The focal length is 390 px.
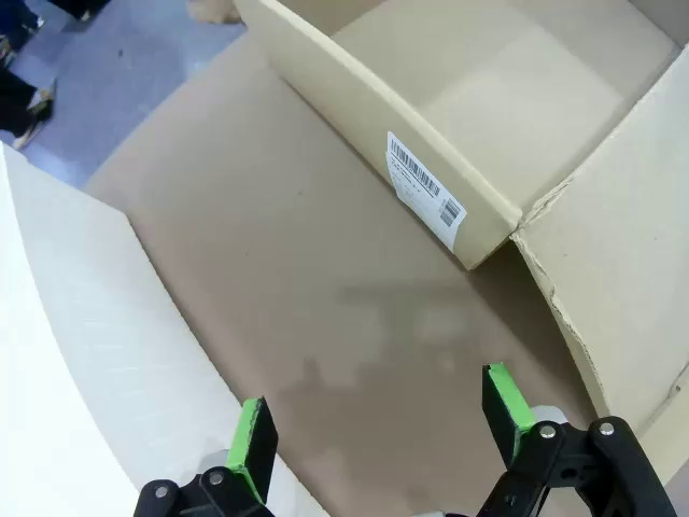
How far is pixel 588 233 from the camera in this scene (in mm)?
232

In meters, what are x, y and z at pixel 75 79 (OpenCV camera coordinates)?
(-1.424, -0.982, 1.556)

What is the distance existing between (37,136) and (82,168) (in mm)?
536

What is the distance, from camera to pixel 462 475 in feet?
0.743

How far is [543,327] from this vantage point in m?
0.230

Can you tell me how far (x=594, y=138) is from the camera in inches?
9.36

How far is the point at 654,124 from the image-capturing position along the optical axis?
228 mm

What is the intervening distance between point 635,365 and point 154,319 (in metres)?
0.328

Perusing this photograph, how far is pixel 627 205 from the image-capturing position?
0.229 m

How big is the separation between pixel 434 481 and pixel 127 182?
13.27 inches

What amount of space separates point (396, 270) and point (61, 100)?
2192 millimetres

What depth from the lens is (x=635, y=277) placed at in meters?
0.222

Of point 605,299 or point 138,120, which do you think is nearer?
point 605,299

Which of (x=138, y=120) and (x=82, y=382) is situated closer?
(x=82, y=382)

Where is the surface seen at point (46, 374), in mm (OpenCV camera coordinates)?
(-127, 47, 127)

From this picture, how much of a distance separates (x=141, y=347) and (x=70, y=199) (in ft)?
0.377

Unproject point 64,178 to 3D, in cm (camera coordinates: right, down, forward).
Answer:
(-132.8, -40.8, 148.5)

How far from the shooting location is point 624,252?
8.87 inches

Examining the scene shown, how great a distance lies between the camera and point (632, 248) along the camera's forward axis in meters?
0.225

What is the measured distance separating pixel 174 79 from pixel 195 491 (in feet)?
5.638

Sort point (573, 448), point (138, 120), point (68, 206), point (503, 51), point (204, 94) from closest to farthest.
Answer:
point (573, 448) → point (68, 206) → point (503, 51) → point (204, 94) → point (138, 120)

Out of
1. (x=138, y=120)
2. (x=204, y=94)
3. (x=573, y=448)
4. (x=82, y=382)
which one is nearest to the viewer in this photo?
(x=573, y=448)

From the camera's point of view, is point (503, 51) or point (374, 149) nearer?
point (374, 149)
